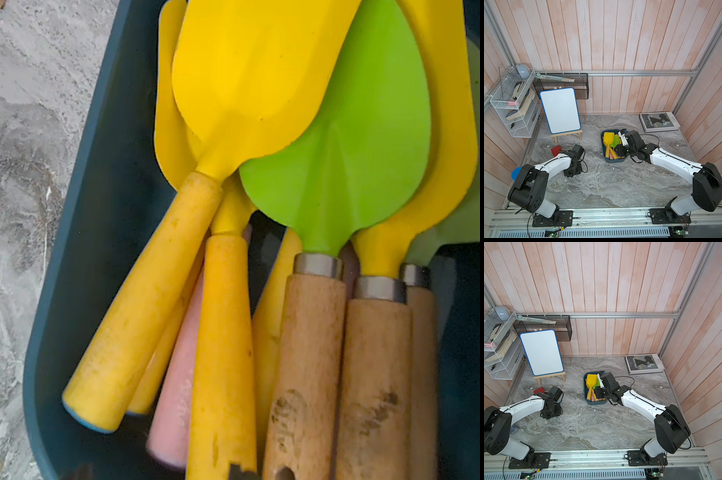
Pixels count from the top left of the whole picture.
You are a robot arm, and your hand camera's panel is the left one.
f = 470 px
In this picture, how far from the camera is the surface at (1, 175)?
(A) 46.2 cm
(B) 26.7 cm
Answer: B
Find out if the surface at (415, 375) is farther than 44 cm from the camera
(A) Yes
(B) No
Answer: B
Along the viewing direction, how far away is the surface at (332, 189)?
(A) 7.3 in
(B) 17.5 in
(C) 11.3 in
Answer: A
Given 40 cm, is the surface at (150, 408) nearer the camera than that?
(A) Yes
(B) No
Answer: A
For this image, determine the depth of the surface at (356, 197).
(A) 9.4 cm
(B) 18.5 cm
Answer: B
